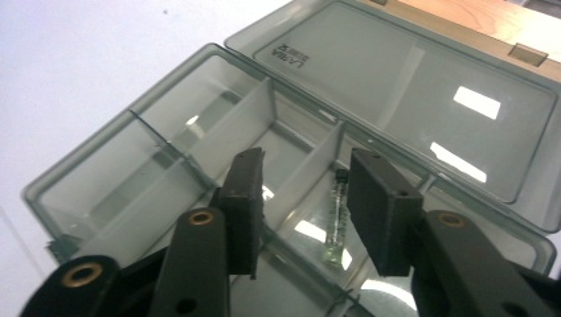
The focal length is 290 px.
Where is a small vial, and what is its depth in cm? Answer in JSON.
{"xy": [338, 213], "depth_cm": 15.9}
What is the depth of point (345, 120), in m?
0.141
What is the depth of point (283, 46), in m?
0.219
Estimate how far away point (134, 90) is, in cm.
22.0
